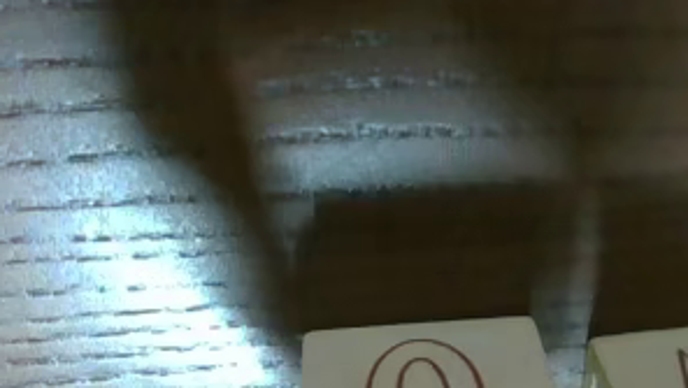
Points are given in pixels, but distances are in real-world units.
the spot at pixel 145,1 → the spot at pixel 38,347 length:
2 inches.
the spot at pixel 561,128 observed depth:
3 inches.
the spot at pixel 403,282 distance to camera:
4 inches.
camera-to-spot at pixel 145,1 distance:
3 inches.
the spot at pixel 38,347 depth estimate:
4 inches.
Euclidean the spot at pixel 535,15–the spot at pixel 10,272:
3 inches.
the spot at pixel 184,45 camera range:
3 inches.
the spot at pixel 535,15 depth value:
3 inches.
